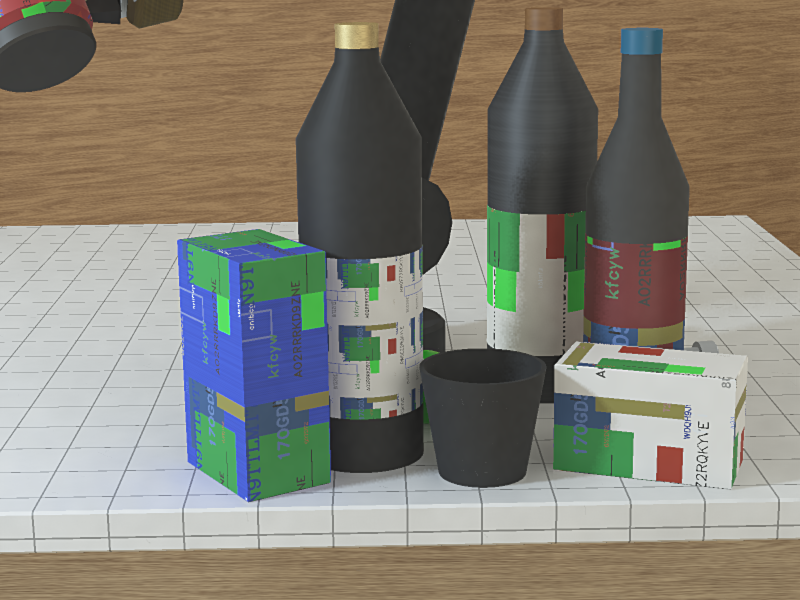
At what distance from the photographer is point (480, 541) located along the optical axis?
102.0cm

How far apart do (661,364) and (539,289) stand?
0.564 feet

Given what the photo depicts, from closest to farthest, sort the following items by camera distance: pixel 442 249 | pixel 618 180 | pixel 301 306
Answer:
pixel 301 306 < pixel 618 180 < pixel 442 249

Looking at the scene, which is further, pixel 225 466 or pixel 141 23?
pixel 141 23

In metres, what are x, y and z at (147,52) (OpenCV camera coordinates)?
(-0.610, -0.598, 3.662)

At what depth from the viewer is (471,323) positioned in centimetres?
146.6

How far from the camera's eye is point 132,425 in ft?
3.87

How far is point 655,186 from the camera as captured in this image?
42.95 inches

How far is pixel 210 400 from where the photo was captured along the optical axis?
1.05 m

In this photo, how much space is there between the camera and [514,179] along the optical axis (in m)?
1.19

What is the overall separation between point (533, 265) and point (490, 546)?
6.934 feet

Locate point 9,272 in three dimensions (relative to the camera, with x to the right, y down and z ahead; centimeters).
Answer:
(-43.9, -3.1, 170.2)

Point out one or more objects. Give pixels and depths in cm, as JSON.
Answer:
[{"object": "bottle", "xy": [366, 254], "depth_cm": 103.5}]

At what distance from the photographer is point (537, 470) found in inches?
42.31

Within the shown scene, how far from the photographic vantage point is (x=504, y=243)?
47.39 inches

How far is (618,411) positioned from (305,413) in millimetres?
216

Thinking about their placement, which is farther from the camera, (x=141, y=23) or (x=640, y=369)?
(x=141, y=23)

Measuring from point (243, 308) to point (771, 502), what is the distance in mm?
376
